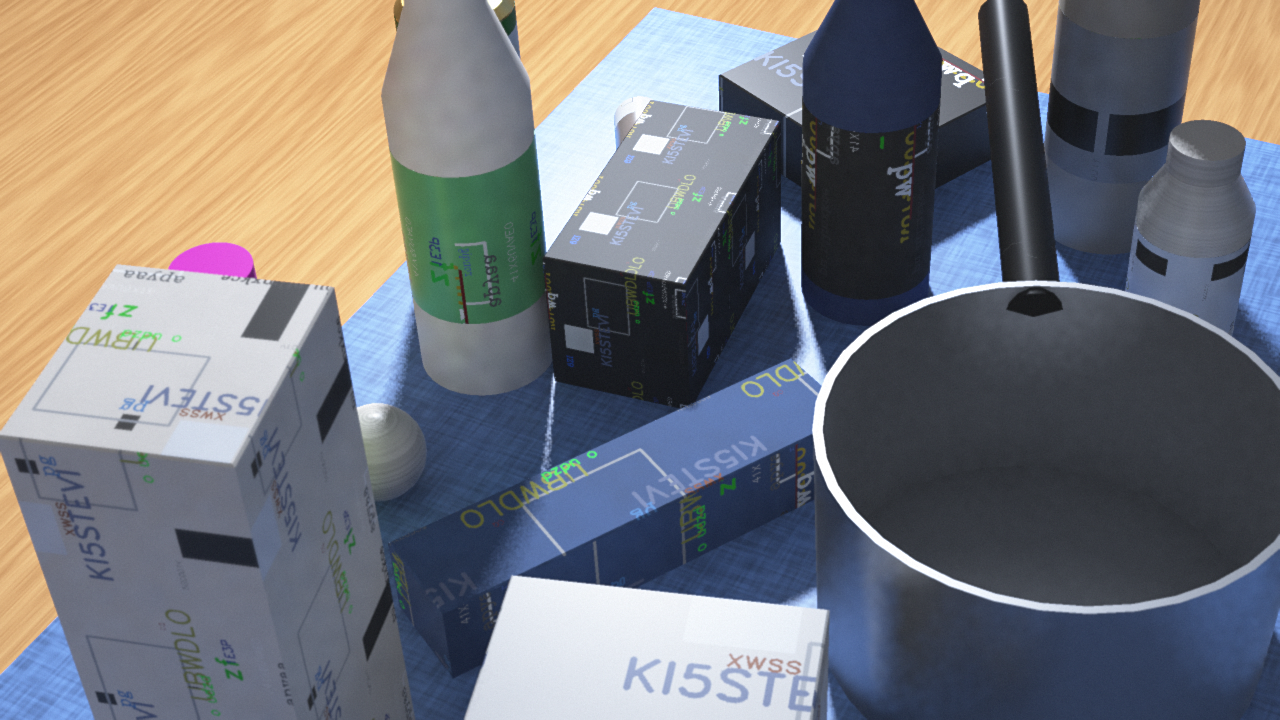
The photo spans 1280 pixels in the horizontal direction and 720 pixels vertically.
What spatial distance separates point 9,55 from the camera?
97.76 inches

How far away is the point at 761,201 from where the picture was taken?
0.873 meters

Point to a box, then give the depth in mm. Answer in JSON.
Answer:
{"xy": [664, 253], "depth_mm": 805}

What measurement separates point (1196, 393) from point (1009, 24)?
192 mm

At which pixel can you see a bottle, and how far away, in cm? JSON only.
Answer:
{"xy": [1195, 225], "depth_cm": 79.1}

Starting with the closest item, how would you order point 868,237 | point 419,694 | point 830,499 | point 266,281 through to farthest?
point 266,281, point 830,499, point 419,694, point 868,237

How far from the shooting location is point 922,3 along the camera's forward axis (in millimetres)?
2475

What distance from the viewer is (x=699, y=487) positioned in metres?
0.744

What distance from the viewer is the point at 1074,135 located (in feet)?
2.860

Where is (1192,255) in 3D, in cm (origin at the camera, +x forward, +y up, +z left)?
(79.8, 4.3, -22.7)

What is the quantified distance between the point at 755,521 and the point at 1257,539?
0.624 feet

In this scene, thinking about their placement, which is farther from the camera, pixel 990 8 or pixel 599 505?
pixel 990 8

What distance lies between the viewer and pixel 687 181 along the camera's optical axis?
2.770ft

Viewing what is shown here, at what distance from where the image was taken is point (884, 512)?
2.541ft

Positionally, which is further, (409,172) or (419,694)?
(409,172)

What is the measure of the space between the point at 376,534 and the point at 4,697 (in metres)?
0.190

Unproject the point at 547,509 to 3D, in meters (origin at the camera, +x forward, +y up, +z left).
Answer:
(0.738, -0.057, 0.035)

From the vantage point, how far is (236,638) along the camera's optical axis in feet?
1.844

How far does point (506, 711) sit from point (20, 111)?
1938 millimetres
